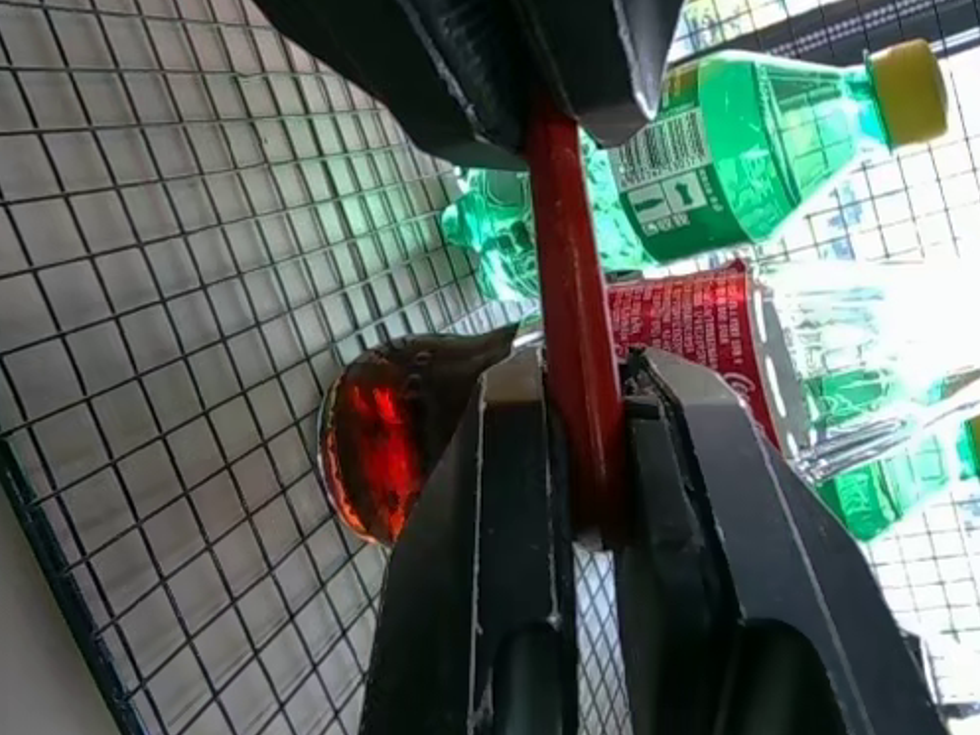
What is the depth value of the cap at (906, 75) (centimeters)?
About 21.9cm
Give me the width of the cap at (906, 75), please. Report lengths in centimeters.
About 1.7cm
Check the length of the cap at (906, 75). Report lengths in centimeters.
About 2.9cm
